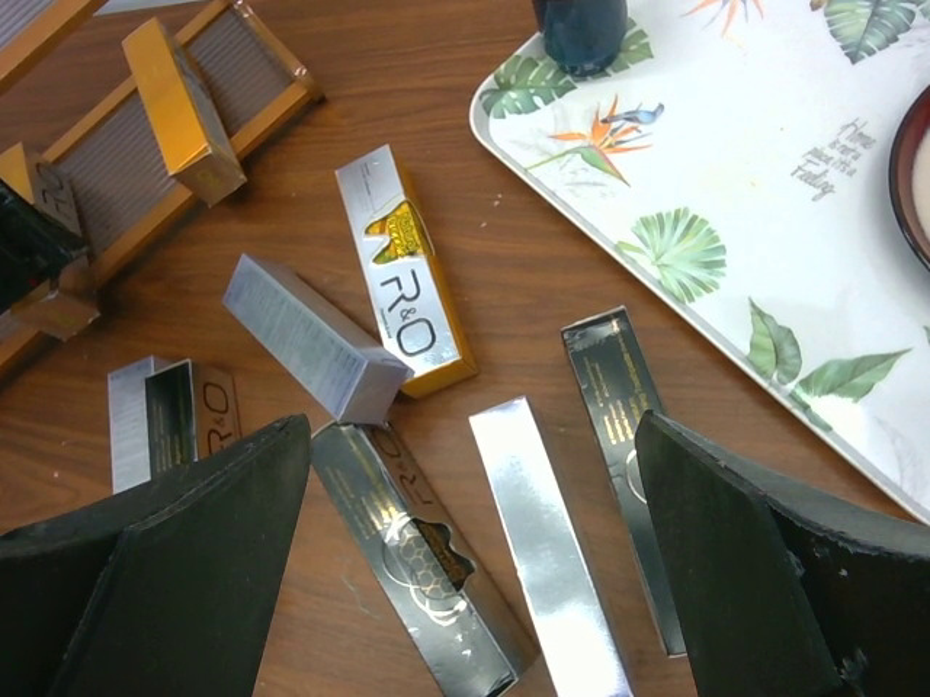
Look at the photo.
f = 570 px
Input: The location of the dark cup at (x=583, y=29): how do I move the gold toothpaste carton at (x=411, y=298) there, using the camera's left/right, up/down and forward/back?
Output: Right by 11.9 cm / up by 19.1 cm / forward by 1.1 cm.
Input: Quick check: is the gold toothpaste carton at (x=411, y=298) less than 3.7 cm wide? True or false?
Output: False.
